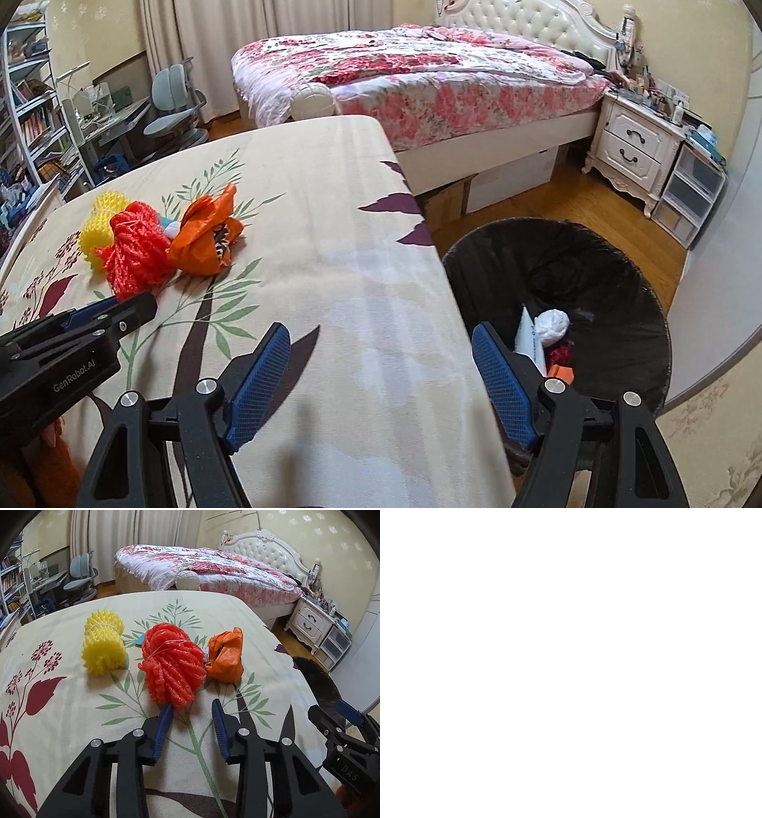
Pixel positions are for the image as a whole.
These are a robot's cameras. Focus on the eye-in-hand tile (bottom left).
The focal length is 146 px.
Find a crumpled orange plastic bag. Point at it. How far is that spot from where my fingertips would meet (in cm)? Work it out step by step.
Where the fingertips would meet: at (190, 707), depth ≈ 13.1 cm
Crumpled orange plastic bag: at (226, 657), depth ≈ 13.9 cm
Ahead = object depth − fingertip depth = 13.9 − 13.1 = 0.8 cm
Right of the fingertips ≈ 3.4 cm
Down from the fingertips ≈ -4.6 cm
Total distance = √(ahead² + right² + down²) = √(0.8² + 3.4² + (-4.6)²) = 5.8 cm
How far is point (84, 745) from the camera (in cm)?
9.0
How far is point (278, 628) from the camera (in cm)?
157.8
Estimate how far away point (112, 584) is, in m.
2.03
